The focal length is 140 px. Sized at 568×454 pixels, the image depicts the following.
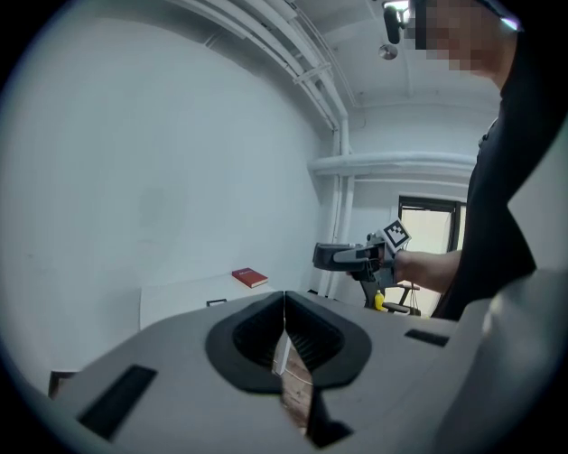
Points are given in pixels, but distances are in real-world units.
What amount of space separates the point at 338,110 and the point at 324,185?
107.2 cm

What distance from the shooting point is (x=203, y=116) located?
0.690m

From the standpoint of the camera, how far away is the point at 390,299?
1.381 m

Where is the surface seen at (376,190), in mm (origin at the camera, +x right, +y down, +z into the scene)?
(1225, -481, 1582)

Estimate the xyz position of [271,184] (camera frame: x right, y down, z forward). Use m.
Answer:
(-0.119, -0.403, 1.251)

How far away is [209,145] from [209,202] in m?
0.394

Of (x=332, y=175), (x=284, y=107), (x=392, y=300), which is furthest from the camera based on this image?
(x=332, y=175)

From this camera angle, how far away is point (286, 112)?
4.144 feet

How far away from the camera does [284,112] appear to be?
1.242 meters

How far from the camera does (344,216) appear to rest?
1678 mm

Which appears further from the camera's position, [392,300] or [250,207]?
[392,300]

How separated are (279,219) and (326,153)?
1.332 m

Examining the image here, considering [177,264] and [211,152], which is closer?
[177,264]

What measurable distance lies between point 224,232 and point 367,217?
1.704m

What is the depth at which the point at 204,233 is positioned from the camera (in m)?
0.847

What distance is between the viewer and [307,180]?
1.713 metres

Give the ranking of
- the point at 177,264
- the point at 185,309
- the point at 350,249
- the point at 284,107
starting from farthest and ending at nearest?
the point at 284,107 > the point at 177,264 > the point at 185,309 > the point at 350,249

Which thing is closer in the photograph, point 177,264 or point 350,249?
point 350,249

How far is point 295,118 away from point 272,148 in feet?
2.108

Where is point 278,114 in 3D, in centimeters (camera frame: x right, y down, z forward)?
(-5.4, -118.3, 118.2)

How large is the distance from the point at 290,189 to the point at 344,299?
5.693ft

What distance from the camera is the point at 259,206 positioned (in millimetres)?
1183

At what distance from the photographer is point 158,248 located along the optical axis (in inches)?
24.71
